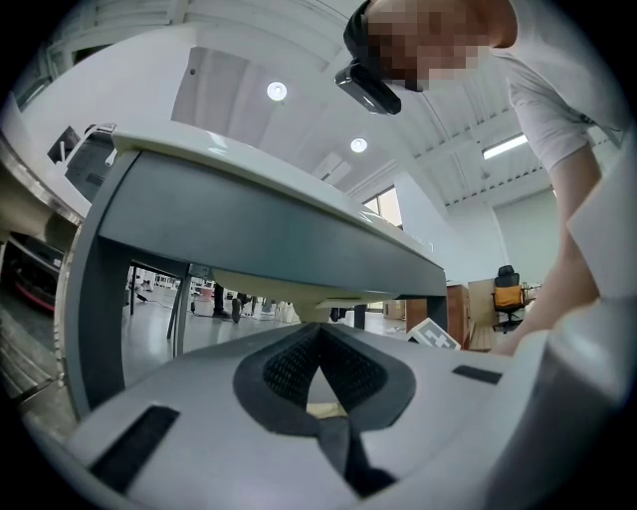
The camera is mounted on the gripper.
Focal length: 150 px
depth diff pixel (338,261) - pixel (249,191) (centimetres): 4
depth at pixel (454,207) (centimetres): 291
range pixel (365,119) to pixel (373,157) (centimetres): 391
real distance pixel (249,191) to pixel (338,261) (centimetres): 11
pixel (409,191) depth value (centimetres): 407
Distance (pixel (454,207), pixel (409,191)) (centimetres): 150
depth at pixel (365,119) (centimetres): 145
pixel (373,157) camera range (centimetres): 467
